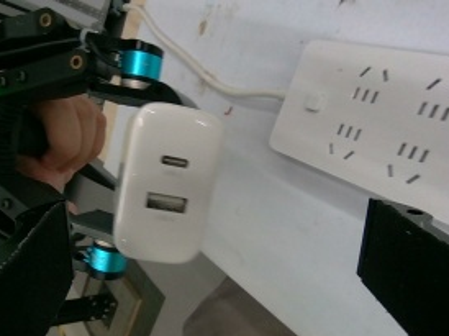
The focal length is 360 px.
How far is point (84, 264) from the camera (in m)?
0.151
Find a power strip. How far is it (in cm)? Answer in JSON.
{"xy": [403, 120], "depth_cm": 21.4}
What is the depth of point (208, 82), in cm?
38.3
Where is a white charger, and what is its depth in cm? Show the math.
Position in the image: (174, 135)
Endpoints: (152, 260), (180, 106)
Apparent size = √((180 − 152)² + (260 − 106)²) = 157 px
Physical size ≈ 4.7 cm
Depth = focal length × physical size ÷ apparent size = 360 × 4.7 ÷ 157 = 10.8 cm
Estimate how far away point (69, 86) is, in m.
0.148
